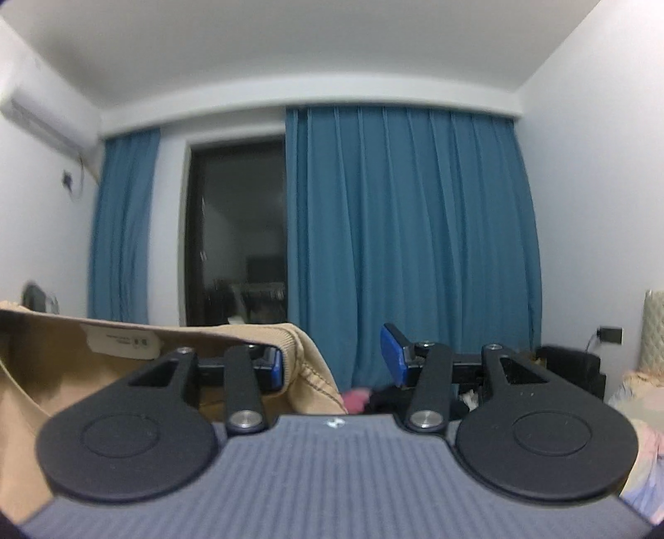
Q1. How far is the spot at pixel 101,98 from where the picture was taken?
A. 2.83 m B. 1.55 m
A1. B.

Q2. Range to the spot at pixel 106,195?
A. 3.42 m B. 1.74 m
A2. B.

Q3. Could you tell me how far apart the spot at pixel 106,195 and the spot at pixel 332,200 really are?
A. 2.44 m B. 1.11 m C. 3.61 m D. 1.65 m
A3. D.

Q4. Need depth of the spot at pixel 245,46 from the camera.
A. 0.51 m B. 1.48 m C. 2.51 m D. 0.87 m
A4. B.

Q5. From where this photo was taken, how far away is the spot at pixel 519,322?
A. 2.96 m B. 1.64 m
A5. B.

